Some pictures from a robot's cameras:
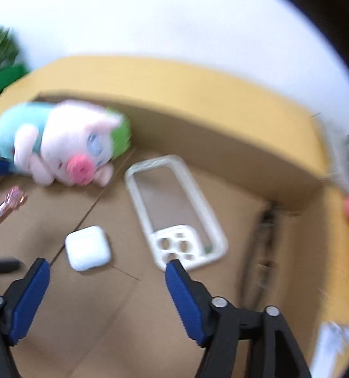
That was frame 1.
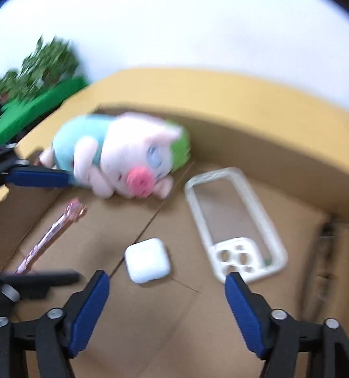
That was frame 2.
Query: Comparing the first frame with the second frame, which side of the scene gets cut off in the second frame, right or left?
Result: right
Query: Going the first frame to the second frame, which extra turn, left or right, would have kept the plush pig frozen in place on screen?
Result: right
